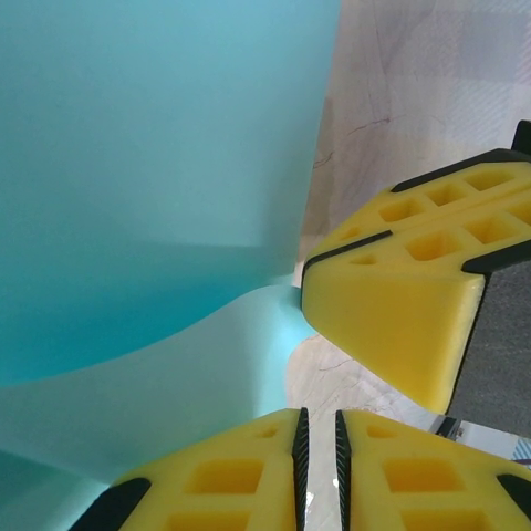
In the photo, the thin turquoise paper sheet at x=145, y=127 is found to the left of the gripper.
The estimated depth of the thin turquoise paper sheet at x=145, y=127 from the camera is seventy millimetres.
